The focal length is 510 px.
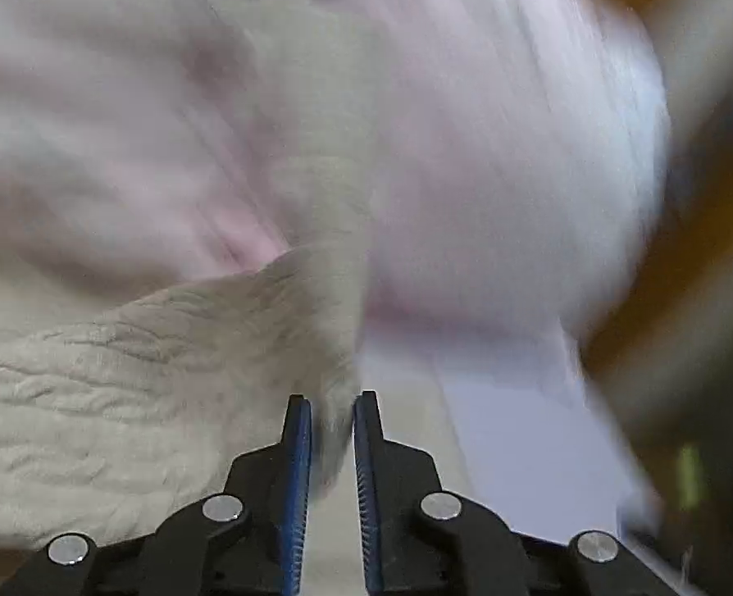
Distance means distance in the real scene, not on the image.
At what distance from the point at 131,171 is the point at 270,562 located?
0.904 ft

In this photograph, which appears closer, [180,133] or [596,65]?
[180,133]

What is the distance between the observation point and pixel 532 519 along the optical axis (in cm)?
40.3

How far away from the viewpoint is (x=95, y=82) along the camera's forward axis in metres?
0.241

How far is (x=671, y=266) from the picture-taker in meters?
1.534

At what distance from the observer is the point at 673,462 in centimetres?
225.6

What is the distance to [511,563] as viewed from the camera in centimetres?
6.4

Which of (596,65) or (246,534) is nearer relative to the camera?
(246,534)

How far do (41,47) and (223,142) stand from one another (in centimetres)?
13.8

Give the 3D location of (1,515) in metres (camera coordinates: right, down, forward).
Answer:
(-0.137, 0.084, 0.142)

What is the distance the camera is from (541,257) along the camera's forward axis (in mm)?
451

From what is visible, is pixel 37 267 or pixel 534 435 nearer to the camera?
pixel 37 267

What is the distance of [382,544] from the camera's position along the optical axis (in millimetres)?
75

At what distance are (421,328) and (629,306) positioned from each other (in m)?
1.509

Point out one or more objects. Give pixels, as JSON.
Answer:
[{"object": "sweater", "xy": [93, 398]}]

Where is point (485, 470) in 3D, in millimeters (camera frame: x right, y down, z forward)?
(105, 150, 416)

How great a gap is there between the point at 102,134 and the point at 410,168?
0.211 m

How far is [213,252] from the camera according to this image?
332 mm
